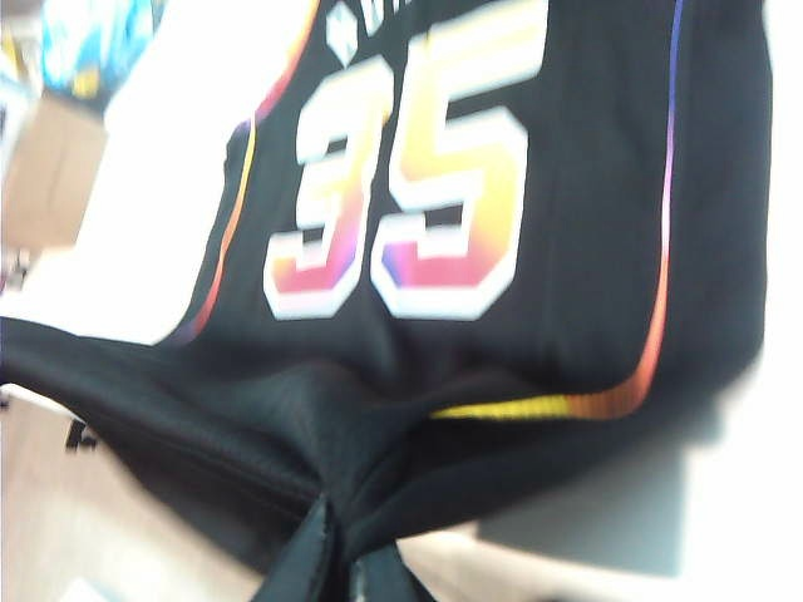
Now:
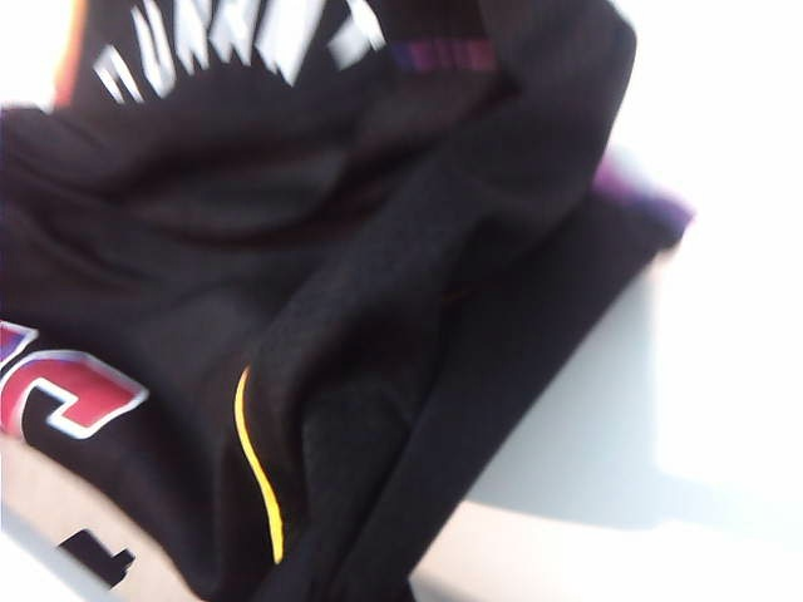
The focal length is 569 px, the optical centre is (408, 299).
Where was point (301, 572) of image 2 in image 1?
on the gripper
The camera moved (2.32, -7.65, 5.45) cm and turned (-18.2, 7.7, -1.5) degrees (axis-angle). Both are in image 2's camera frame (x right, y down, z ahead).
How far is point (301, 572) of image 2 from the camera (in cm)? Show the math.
Match in image 1: it moves with the camera, so can't triangulate
Depth by eye ≈ 7.8 cm
